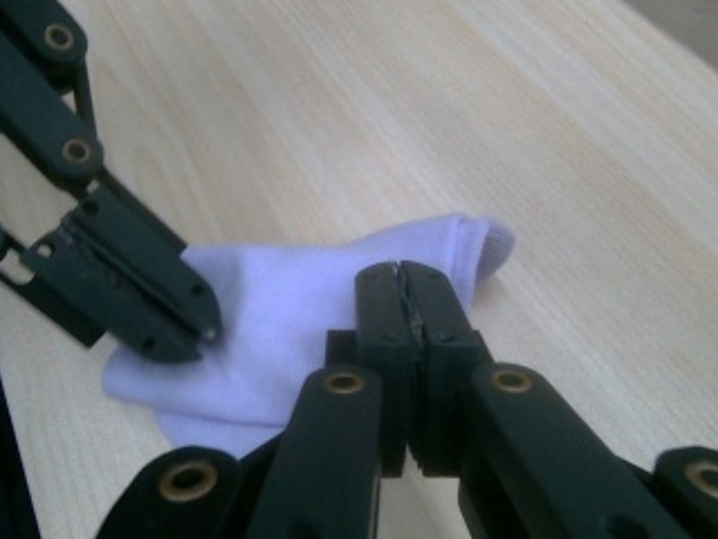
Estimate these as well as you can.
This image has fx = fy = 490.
Query: Please tell me the depth of the point at (310,270) as seen from the camera.
A) 5.0 centimetres
B) 10.0 centimetres
Result: B) 10.0 centimetres
Query: Please tell me the depth of the point at (510,333) as seen from the camera.
A) 24.1 centimetres
B) 13.2 centimetres
C) 7.2 centimetres
D) 44.1 centimetres
Result: B) 13.2 centimetres
Query: Please tell me the depth of the point at (268,423) as seen from the camera.
A) 5.1 centimetres
B) 2.6 centimetres
C) 9.9 centimetres
D) 1.3 centimetres
Result: C) 9.9 centimetres
Query: Please tell me the depth of the point at (209,209) as seen from the camera.
A) 15.8 centimetres
B) 29.2 centimetres
C) 8.5 centimetres
D) 54.1 centimetres
Result: A) 15.8 centimetres
